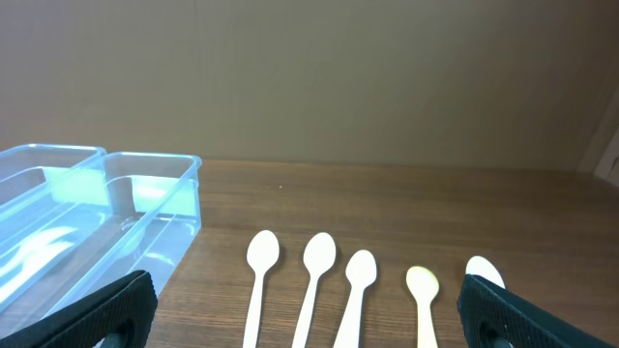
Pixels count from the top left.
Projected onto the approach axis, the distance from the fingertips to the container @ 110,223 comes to 29 cm.
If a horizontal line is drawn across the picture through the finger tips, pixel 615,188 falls above it.
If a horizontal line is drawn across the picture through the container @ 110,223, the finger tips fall below it.
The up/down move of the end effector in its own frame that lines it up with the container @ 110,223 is 17 cm down.
